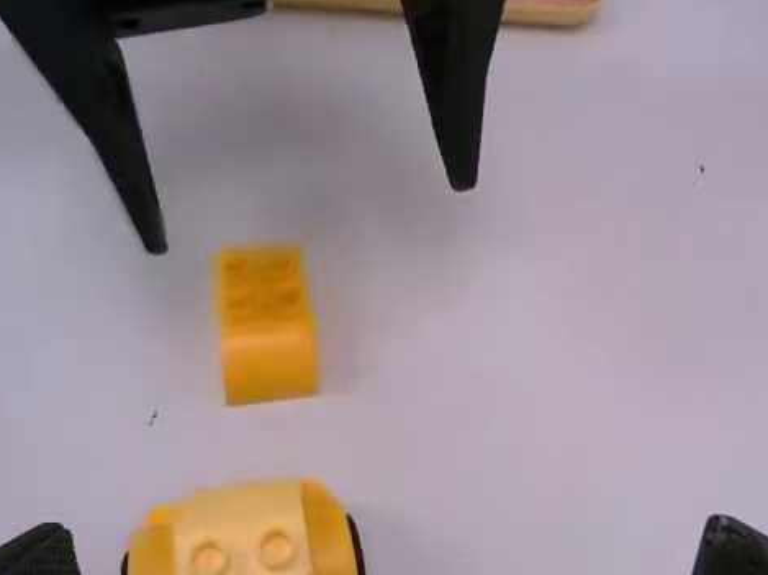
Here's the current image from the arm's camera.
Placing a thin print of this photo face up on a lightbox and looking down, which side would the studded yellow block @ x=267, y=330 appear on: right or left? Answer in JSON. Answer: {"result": "left"}
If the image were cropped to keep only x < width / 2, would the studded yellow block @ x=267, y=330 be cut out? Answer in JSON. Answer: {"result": "no"}
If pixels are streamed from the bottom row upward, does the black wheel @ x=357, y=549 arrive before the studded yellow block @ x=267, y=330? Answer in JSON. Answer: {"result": "yes"}
